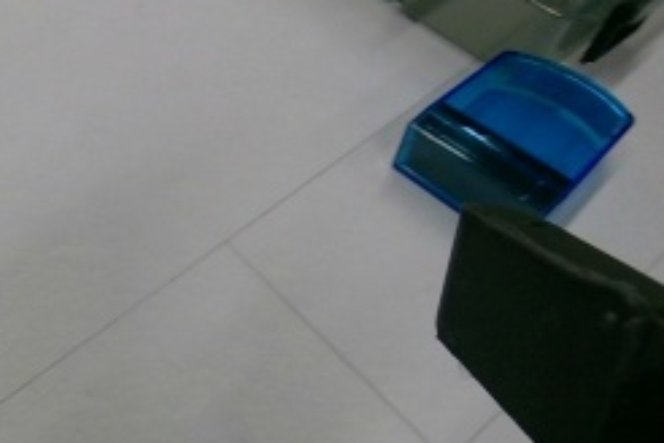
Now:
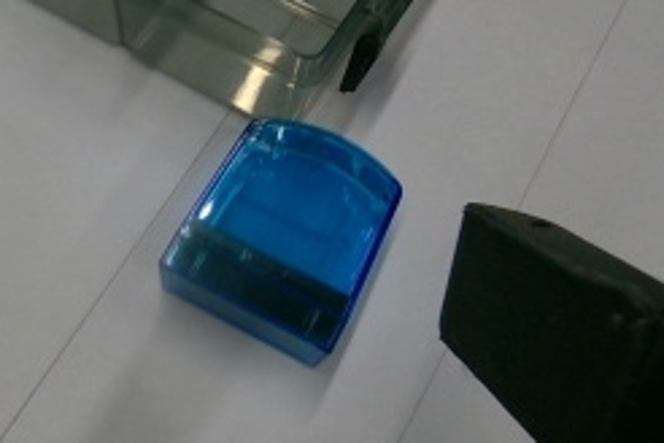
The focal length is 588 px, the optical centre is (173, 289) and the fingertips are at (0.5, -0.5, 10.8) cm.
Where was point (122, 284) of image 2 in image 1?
[358, 157]
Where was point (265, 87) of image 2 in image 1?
[525, 28]
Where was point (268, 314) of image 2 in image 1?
[494, 177]
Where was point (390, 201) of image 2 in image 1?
[613, 135]
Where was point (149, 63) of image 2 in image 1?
[414, 17]
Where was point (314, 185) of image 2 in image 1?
[544, 120]
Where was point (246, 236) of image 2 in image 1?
[487, 123]
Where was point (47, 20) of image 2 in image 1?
out of view
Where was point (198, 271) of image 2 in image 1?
[439, 137]
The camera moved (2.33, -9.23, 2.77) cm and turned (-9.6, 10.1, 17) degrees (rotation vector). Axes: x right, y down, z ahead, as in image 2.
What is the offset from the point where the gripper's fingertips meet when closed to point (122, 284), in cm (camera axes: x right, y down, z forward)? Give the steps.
Match in image 1: (358, 157)
Lens distortion: small
Corrected for the turn = (358, 157) rotated by (9.6, -10.1, -17) degrees = (196, 21)
Shift in y = 21 - 284 = -263 px
Pixels from centre = 21 - 289 = -268 px
Depth = (focal length · move down - pixels from centre · move ahead) / shift = (588 · (-9.23) - (-268) · 2.77) / (-263) = (-5427.24 - (-742.36)) / (-263) = -4684.88 / (-263) = 17.8 cm
Right of the camera = (x - centre x) · depth / focal length = (122 - 173) · 17.8 / 588 = -1.5 cm
Down from the camera = (y - centre y) · depth / focal length = (284 - 289) · 17.8 / 588 = -0.2 cm
Offset = (right, down, depth) - fingertips = (-1.5, -0.2, 17.8) - (0.5, -0.5, 10.8) = (-2.0, 0.3, 7.0) cm
If I closed now, would that point be between the fingertips? no
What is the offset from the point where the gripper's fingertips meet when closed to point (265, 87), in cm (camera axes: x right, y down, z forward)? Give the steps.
Match in image 1: (525, 28)
Lens distortion: small
Corrected for the turn = (525, 28) rotated by (9.6, -10.1, -17) degrees = (321, -156)
Shift in y = -156 - 87 = -243 px
Pixels from centre = -156 - 289 = -445 px
Depth = (focal length · move down - pixels from centre · move ahead) / shift = (588 · (-9.23) - (-445) · 2.77) / (-243) = (-5427.24 - (-1232.65)) / (-243) = -4194.59 / (-243) = 17.3 cm
Right of the camera = (x - centre x) · depth / focal length = (265 - 173) · 17.3 / 588 = 2.7 cm
Down from the camera = (y - centre y) · depth / focal length = (87 - 289) · 17.3 / 588 = -5.9 cm
Offset = (right, down, depth) - fingertips = (2.7, -5.9, 17.3) - (0.5, -0.5, 10.8) = (2.2, -5.4, 6.5) cm
If I closed now, would that point be between the fingertips? no
